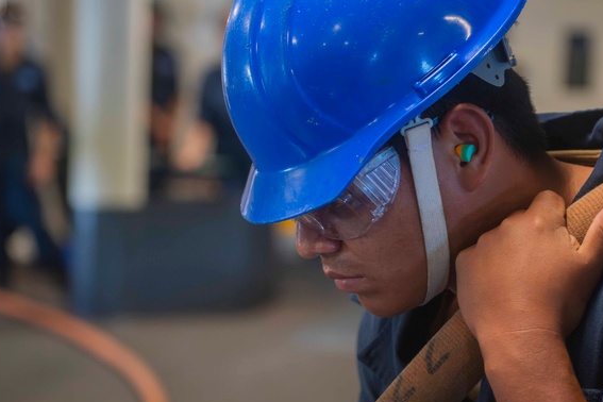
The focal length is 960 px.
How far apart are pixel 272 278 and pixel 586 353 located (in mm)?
6731

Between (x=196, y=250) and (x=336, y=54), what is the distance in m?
5.88

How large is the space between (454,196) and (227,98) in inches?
12.5

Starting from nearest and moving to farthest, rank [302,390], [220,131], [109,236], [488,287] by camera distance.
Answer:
1. [488,287]
2. [302,390]
3. [109,236]
4. [220,131]

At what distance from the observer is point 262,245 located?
23.9 feet

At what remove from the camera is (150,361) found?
5.76 m

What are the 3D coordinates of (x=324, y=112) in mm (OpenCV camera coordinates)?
(28, -106, 1160)

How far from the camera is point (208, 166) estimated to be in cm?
807

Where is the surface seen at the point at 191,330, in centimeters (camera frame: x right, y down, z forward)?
(-75, 88, 654)

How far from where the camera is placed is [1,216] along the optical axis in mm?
7463

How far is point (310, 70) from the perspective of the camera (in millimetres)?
1140

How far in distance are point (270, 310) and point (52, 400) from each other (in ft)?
8.22

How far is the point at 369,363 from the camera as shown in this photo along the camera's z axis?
1496mm

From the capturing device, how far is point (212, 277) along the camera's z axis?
7021 mm

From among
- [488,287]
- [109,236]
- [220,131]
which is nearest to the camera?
[488,287]

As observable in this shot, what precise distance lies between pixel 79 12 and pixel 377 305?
18.4 ft

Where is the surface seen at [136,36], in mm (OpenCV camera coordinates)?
(-1119, -1112, 6606)

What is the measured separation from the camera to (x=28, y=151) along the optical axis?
7.52m

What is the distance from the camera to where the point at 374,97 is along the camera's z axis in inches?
45.2

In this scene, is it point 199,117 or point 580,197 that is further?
point 199,117

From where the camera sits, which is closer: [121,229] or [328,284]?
[121,229]

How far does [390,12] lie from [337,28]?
6 centimetres

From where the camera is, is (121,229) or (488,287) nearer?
(488,287)
